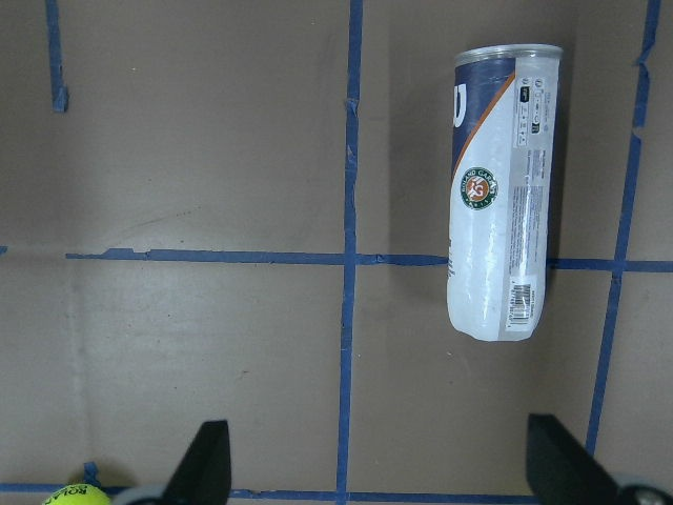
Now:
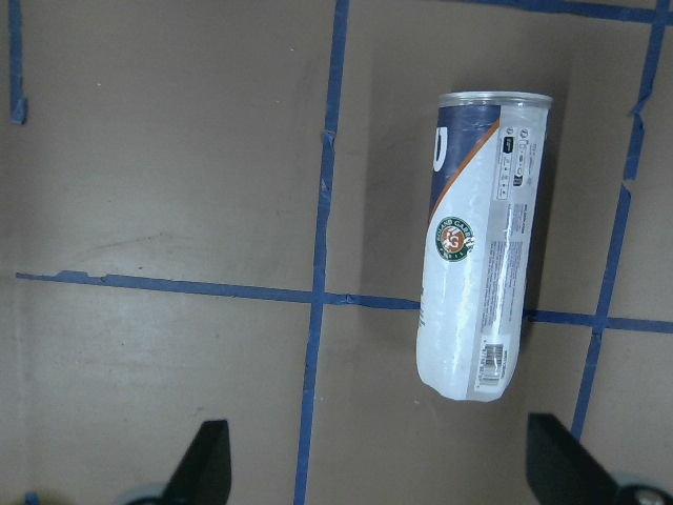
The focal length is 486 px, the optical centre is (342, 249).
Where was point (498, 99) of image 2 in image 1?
[513, 52]
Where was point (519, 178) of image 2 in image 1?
[537, 125]
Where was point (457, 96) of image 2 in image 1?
[473, 53]
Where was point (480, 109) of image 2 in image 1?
[496, 63]
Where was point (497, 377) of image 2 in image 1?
[527, 316]
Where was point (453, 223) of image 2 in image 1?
[477, 173]
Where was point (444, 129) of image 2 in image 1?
[462, 86]
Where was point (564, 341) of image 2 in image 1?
[585, 286]
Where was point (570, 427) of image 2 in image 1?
[596, 369]
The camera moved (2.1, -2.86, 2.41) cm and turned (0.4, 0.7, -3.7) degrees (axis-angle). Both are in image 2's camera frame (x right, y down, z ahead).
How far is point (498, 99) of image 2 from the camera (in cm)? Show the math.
Same point in image 1: (513, 52)
Lens distortion: small
With the camera's turn undone = (513, 52) rotated by (-0.4, -0.7, 3.7) degrees = (518, 68)
Shift in y = 68 - 99 = -31 px
Pixels from centre = 68 - 249 = -181 px
Depth = (focal length × move down - pixels from centre × move ahead) / shift = (486 × (-2.86) - (-181) × 2.41) / (-31) = (-1389.96 - (-436.21)) / (-31) = -953.75 / (-31) = 30.8 cm
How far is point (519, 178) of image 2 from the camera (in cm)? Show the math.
Same point in image 1: (537, 125)
Lens distortion: small
With the camera's turn undone = (537, 125) rotated by (-0.4, -0.7, 3.7) degrees = (537, 142)
Shift in y = 142 - 178 = -36 px
Pixels from centre = 142 - 249 = -107 px
Depth = (focal length × move down - pixels from centre × move ahead) / shift = (486 × (-2.86) - (-107) × 2.41) / (-36) = (-1389.96 - (-257.87)) / (-36) = -1132.09 / (-36) = 31.4 cm
